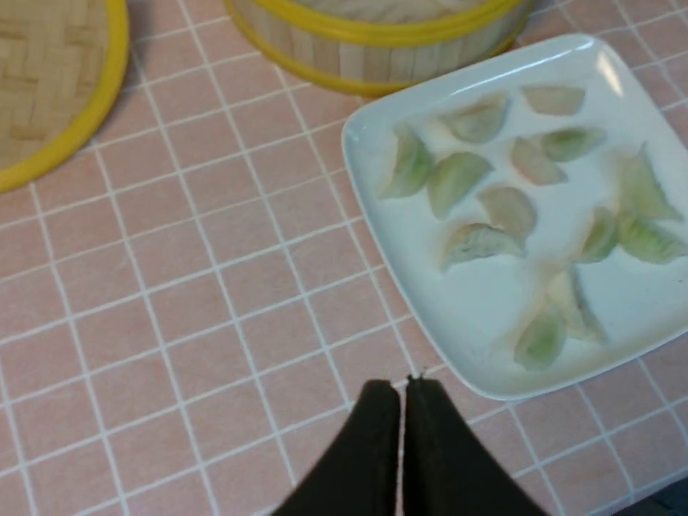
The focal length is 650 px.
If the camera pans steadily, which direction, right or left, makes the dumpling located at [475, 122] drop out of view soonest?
left

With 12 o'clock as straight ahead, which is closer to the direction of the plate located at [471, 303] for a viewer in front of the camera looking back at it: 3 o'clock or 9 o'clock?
9 o'clock

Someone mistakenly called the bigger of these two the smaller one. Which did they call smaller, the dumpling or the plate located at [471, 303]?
the plate

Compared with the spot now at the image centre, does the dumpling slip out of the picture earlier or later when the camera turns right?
later

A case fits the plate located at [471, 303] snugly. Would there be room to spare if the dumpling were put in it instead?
yes

